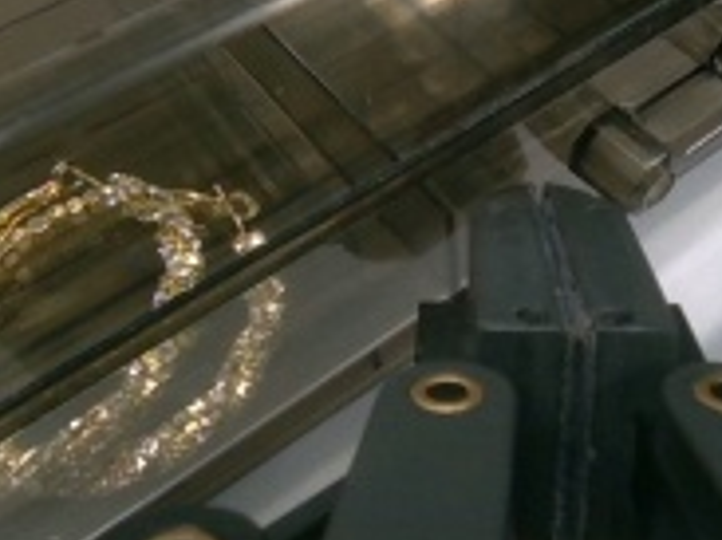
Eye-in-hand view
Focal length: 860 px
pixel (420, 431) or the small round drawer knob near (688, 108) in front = pixel (420, 431)
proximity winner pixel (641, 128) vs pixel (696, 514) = pixel (696, 514)
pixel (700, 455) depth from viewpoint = 0.06 m
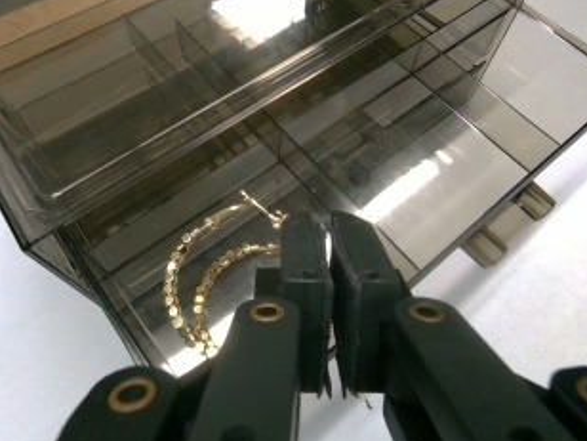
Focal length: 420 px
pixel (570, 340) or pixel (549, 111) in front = pixel (570, 340)
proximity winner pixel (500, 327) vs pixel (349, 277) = pixel (349, 277)
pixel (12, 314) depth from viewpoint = 0.19 m
